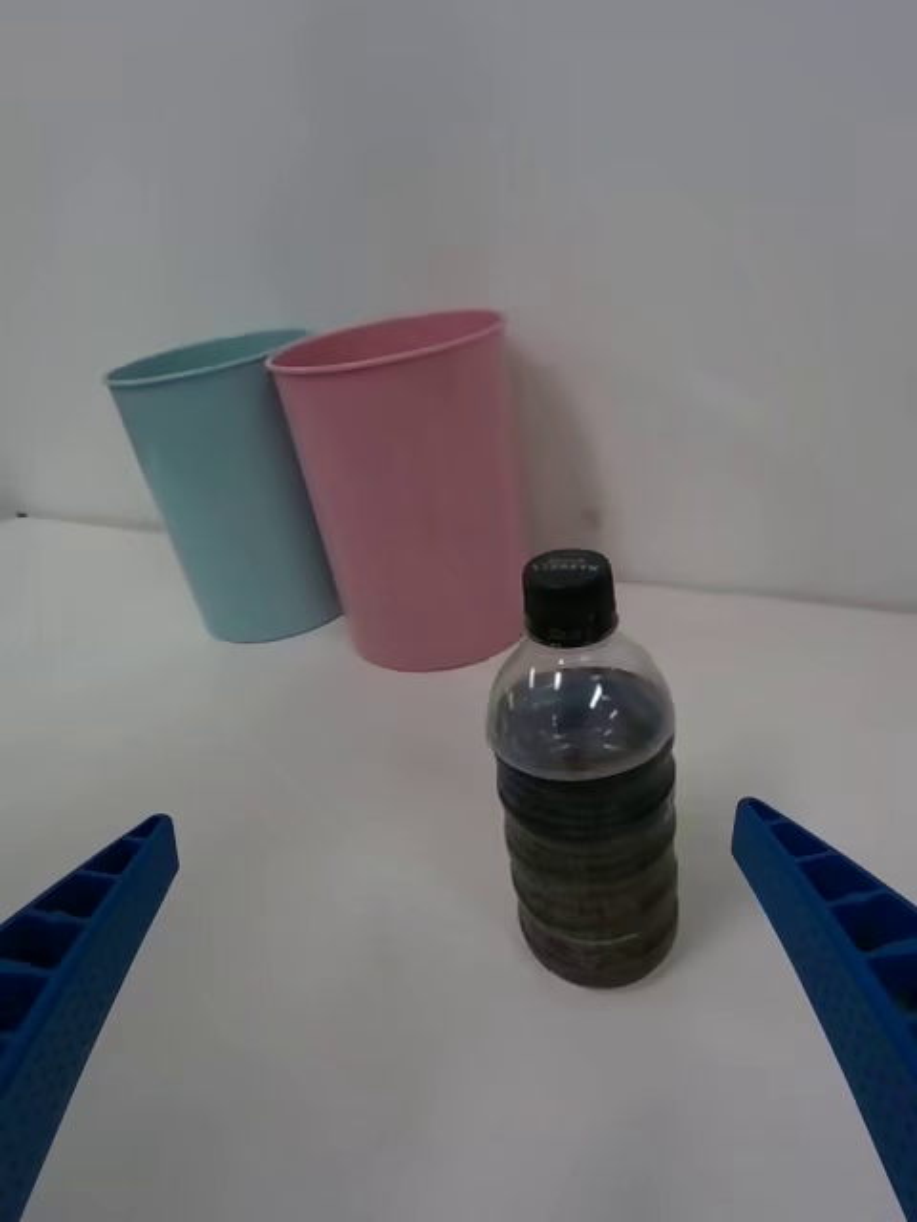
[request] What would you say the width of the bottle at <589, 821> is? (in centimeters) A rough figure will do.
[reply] ~6 cm.
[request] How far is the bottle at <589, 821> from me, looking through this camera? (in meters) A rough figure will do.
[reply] ~0.26 m.
